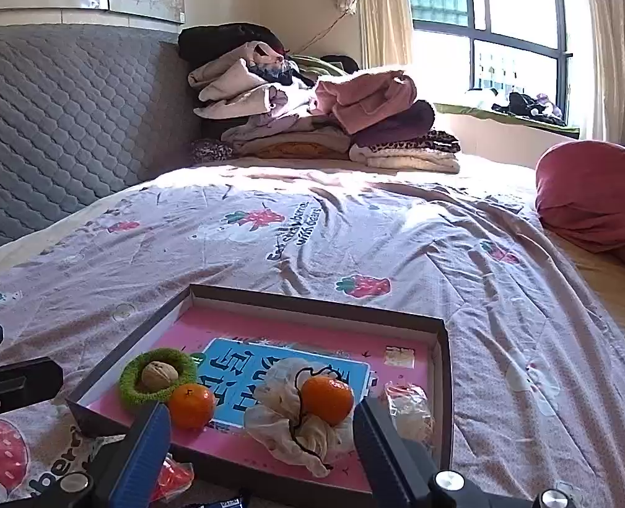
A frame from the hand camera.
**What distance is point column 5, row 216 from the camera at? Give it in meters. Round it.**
~0.66 m

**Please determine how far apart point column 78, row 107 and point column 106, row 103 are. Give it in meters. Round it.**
~0.12 m

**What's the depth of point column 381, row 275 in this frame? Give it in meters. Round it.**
~0.53 m

